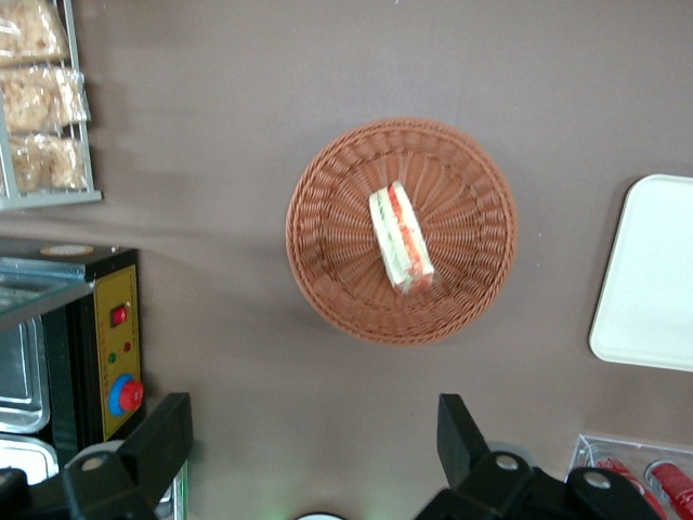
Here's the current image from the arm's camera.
Q: Would the basket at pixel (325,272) remain out ahead of the end effector after it moves 58 cm forward?
A: no
Q: Which horizontal and vertical shift centers the end effector on the sandwich (cm)? A rough figure will do.
A: right 8, up 3
Q: gripper pushed 20 cm where it points... still short of the sandwich?
A: yes
